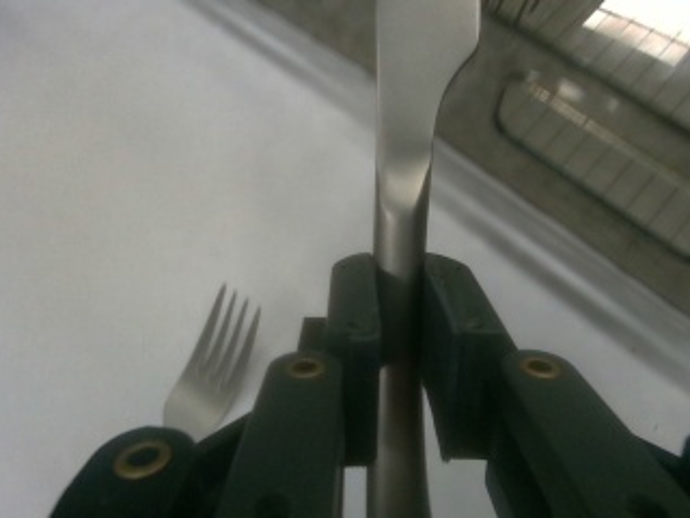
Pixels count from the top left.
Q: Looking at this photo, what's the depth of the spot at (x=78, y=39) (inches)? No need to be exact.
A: 10 in
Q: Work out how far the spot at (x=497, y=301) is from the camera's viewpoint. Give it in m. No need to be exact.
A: 0.18 m
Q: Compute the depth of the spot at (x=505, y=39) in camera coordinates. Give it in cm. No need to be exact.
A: 13 cm
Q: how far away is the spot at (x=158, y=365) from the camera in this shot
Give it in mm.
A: 191 mm
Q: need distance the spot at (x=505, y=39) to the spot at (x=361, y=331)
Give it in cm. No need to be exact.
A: 11 cm
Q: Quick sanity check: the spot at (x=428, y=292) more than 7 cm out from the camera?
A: yes
